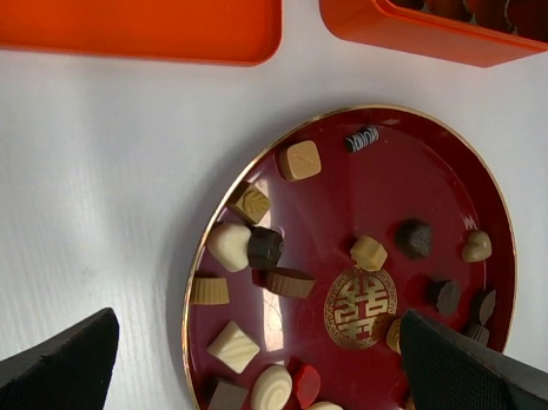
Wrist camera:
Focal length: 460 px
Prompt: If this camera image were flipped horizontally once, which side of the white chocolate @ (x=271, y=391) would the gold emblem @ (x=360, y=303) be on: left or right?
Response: left

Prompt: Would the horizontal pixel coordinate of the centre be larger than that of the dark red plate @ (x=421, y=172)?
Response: no

